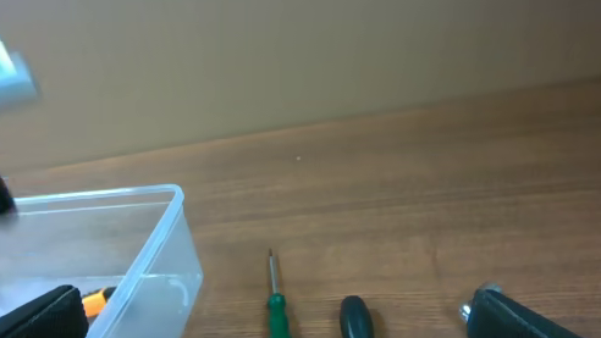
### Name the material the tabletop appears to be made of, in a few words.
Wood or wood-look laminate

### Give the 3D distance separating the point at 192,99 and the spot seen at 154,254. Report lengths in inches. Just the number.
16.0

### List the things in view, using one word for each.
Bin, screwdriver, table, wall, gripper

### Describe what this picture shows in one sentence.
A brown surface against a plain wall holds a whitish, translucent bin with an orange and black item inside, a green-handled screwdriver and a rounded black object, with dark gripper tips at the bottom corners.

